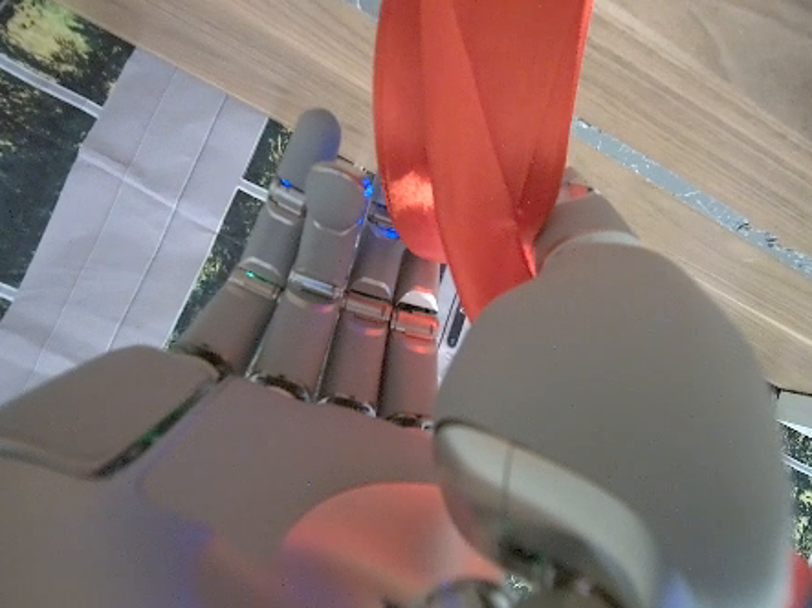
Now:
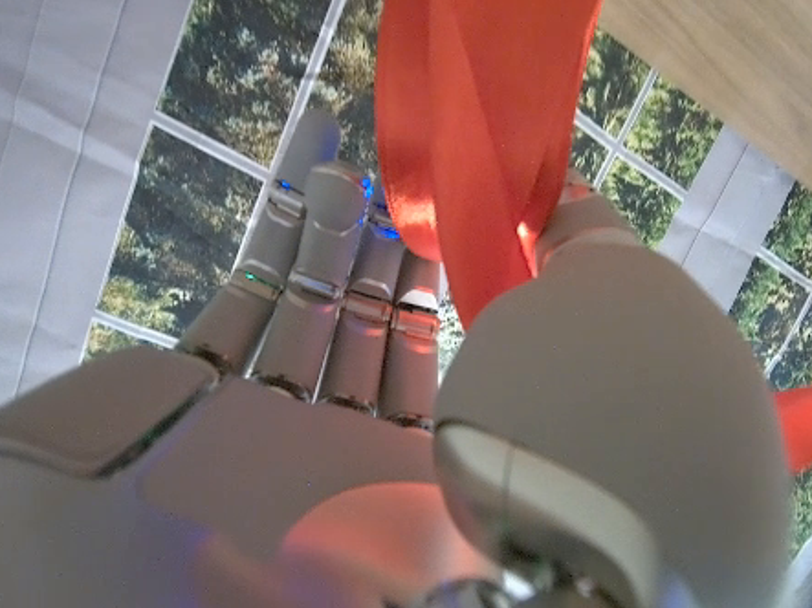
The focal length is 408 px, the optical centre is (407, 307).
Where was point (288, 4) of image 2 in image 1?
hidden
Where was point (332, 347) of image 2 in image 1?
moved
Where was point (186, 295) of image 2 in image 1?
hidden
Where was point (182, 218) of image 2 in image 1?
hidden
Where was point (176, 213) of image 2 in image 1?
hidden
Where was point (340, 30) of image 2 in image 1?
hidden
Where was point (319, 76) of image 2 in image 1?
hidden
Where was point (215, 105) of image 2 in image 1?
hidden
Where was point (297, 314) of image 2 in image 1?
moved
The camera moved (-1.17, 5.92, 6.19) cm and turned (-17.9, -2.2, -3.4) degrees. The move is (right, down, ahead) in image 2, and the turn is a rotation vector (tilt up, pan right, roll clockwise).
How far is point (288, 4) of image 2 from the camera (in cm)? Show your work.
Same point in image 1: hidden, so can't triangulate
Depth by eye ≈ 38.2 cm
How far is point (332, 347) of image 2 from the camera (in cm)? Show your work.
Same point in image 1: it moved, so can't triangulate
Depth by eye ≈ 11.1 cm
